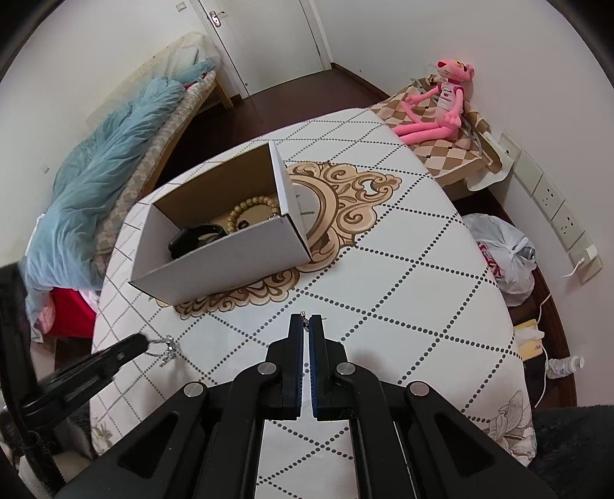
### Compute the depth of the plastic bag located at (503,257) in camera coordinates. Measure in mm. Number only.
396

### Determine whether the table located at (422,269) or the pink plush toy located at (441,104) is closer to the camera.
table

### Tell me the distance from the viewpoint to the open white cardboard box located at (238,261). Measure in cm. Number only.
20.2

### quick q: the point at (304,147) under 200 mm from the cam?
No

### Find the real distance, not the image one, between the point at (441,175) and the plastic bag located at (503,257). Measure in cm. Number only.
26.2

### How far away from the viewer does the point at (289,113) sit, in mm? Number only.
1389

